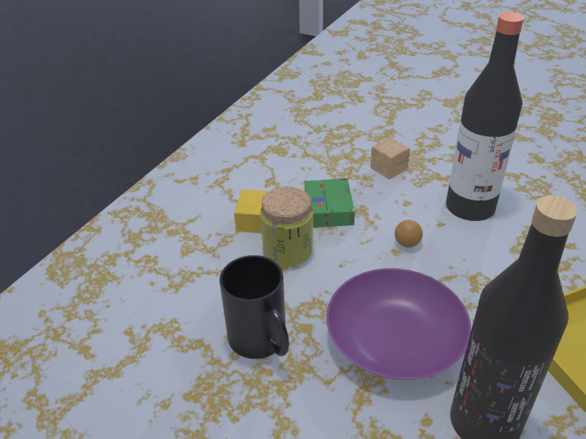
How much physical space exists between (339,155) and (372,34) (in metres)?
0.513

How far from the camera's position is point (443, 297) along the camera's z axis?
0.768m

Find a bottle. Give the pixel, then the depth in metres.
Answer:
[487,128], 0.811 metres

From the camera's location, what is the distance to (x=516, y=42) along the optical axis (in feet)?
2.492

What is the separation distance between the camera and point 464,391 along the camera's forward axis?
609 millimetres

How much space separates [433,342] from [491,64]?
363 mm

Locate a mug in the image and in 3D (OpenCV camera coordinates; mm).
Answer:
(256, 314), at (-41, 106, 679)

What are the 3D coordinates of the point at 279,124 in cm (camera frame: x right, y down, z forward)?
(-2.6, -18.0, 114.0)

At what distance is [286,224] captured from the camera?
2.614 feet

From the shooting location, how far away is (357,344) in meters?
0.737

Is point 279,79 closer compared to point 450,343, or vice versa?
point 450,343

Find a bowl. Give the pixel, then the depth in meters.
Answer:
(398,323), 0.762 meters

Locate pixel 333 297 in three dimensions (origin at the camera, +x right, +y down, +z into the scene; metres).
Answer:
(0.051, 0.098, 0.759)

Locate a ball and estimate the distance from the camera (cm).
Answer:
[408,233], 84.8 cm

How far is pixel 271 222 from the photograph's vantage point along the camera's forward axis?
802 millimetres

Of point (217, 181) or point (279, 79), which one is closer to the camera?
point (217, 181)

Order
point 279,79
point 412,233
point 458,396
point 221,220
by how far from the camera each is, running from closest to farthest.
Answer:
point 458,396
point 412,233
point 221,220
point 279,79

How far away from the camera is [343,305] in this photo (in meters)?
0.767

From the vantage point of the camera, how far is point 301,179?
1.005m

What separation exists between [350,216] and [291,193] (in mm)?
122

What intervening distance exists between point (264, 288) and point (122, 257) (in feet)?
0.803
